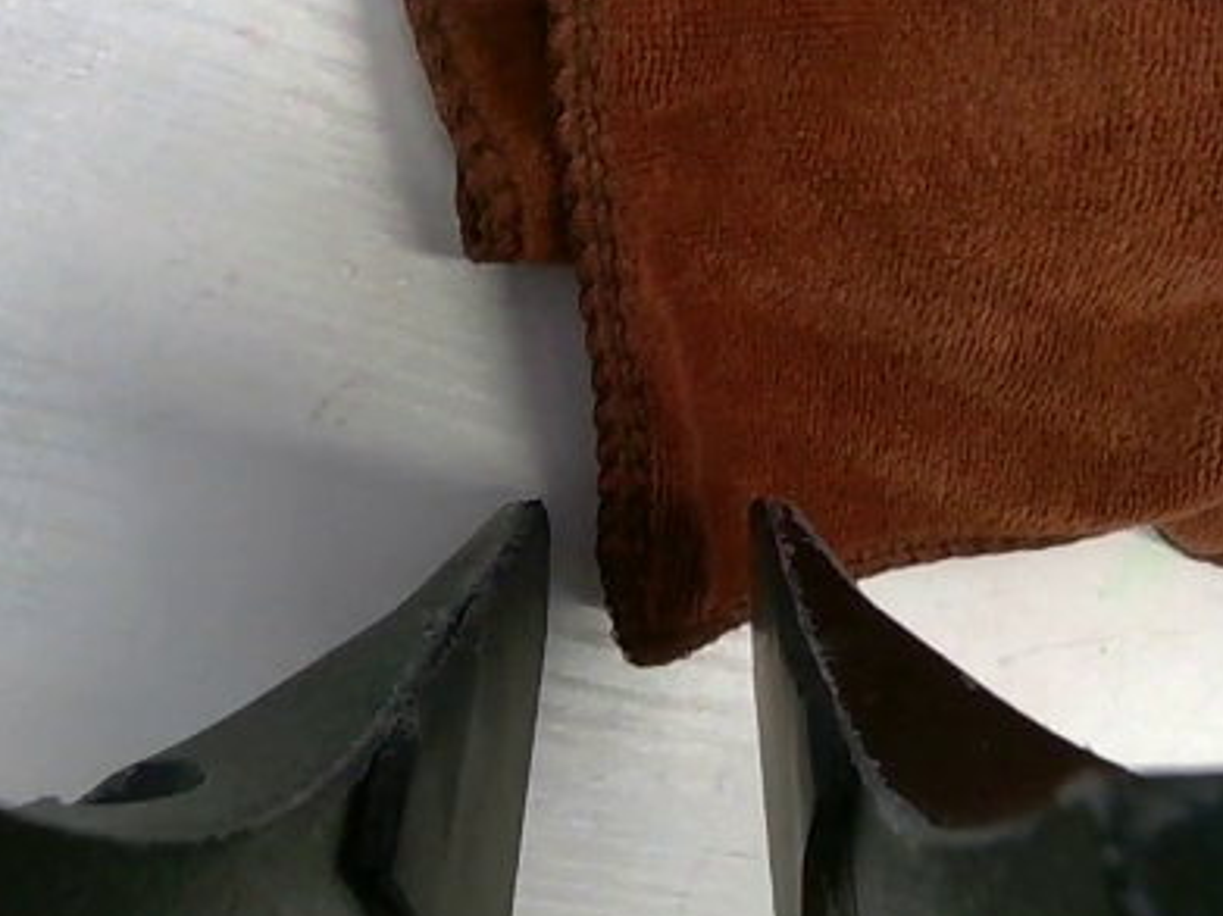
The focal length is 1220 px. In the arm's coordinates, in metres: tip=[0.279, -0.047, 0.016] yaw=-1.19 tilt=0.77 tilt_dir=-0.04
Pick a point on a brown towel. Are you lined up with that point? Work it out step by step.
Brown towel: pixel (1033, 135)
Spot straight below the gripper: (650, 520)
Offset right in the picture ≈ 0.044 m
Offset up in the picture ≈ 0.046 m
Picture right, in the arm's axes = (cos(yaw), sin(yaw)) = (cos(-1.19), sin(-1.19)) = (0.372, -0.928)
Picture up, in the arm's axes = (-sin(yaw), cos(yaw)) = (0.928, 0.372)
Move = offset right · picture right + offset up · picture up = 0.044 · (0.372, -0.928) + 0.046 · (0.928, 0.372) = (0.059, -0.024) m
Target = tip + move = (0.279, -0.047) + (0.059, -0.024) = (0.338, -0.071) m
Distance to move = √(0.059² + (-0.024)²) = 0.064 m
Lined up (within 0.02 m)? 0.064 ≥ 0.02, so no
